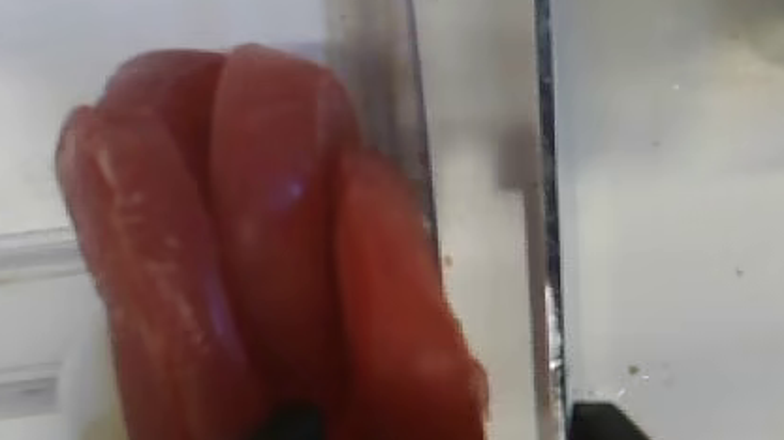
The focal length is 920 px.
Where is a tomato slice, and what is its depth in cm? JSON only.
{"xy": [194, 395], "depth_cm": 12.0}
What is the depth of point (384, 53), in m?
0.17
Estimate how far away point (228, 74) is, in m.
0.14
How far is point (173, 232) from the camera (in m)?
0.12
